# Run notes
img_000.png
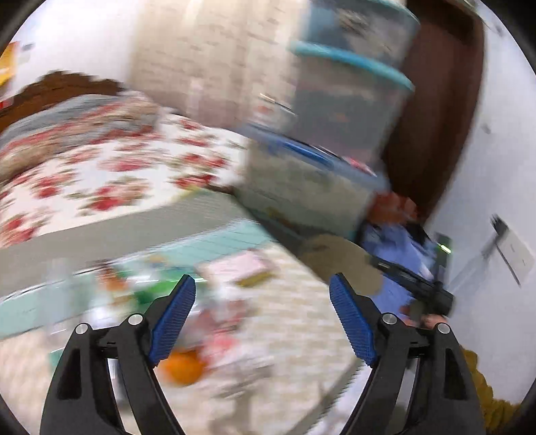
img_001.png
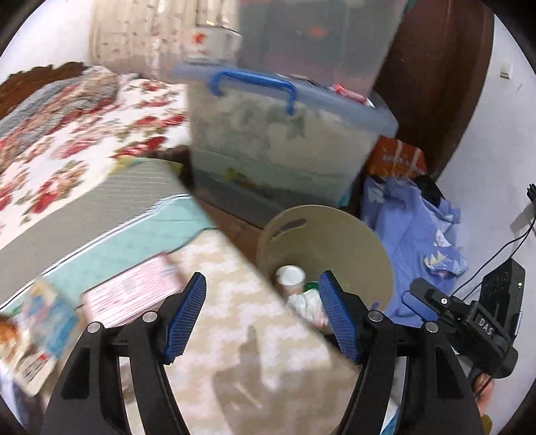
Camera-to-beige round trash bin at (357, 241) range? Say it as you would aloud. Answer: Thirty-five centimetres
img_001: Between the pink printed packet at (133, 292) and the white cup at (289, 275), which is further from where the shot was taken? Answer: The white cup
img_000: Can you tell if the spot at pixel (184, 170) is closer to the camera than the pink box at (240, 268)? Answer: No
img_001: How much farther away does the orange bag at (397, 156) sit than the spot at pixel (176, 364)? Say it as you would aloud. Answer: Seventy-one centimetres
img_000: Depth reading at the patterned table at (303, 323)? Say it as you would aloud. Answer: Twenty-nine centimetres
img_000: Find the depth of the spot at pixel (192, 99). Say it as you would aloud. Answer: One hundred thirty-six centimetres
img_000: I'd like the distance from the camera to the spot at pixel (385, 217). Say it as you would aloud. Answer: One hundred eleven centimetres
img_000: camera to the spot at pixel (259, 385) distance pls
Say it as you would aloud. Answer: Twenty centimetres
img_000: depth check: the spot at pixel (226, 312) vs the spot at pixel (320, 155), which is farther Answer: The spot at pixel (320, 155)
